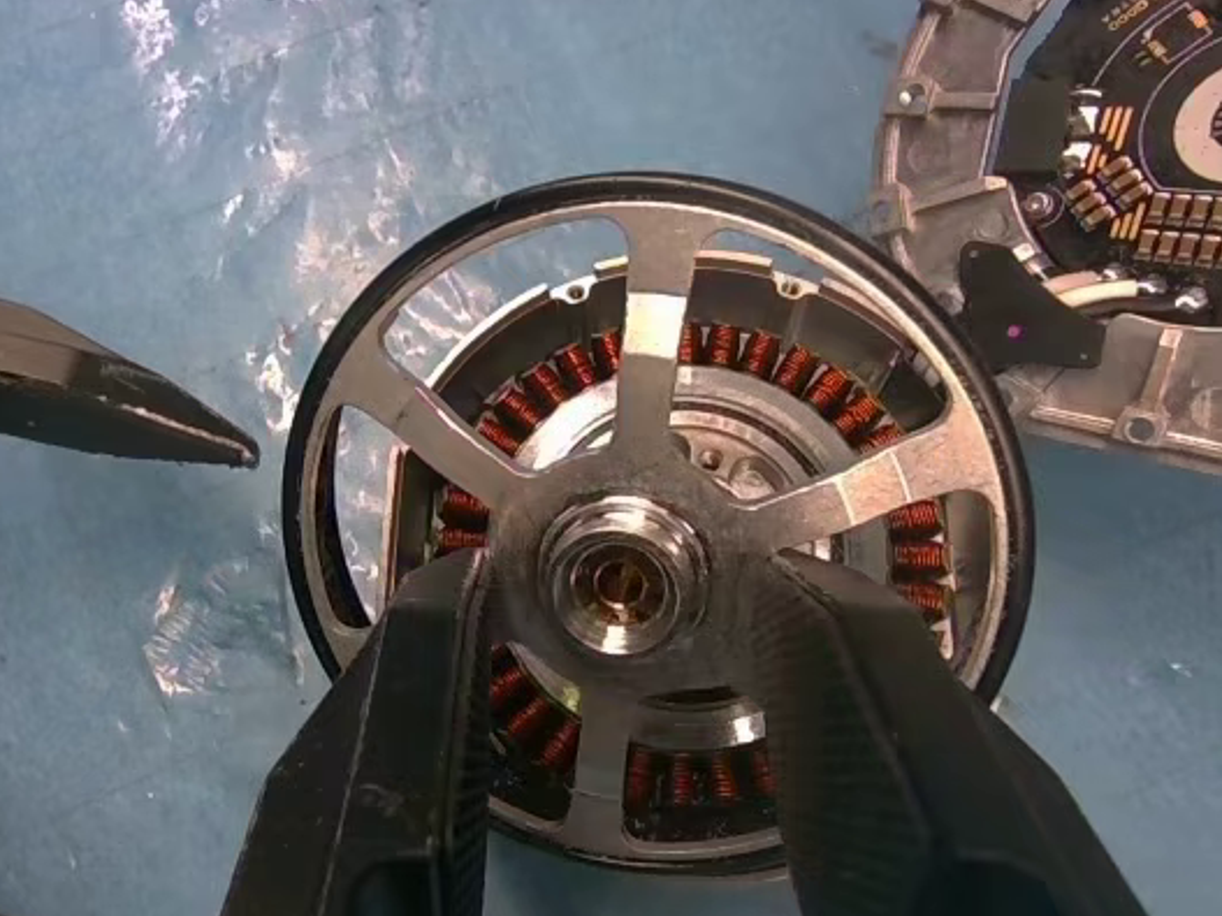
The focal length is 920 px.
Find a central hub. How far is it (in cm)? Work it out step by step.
Pixel: (622, 571)
Opposite edges: (557, 612), (691, 529)
Size in pixels = √((691 - 557)² + (612 - 529)²) = 158 px
Real size ≈ 1.7 cm
Depth = focal length · real size / size in pixels = 920 · 1.7 / 158 = 9.9 cm
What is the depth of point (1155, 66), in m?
0.132
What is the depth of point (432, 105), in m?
0.215
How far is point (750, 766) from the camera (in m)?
0.106
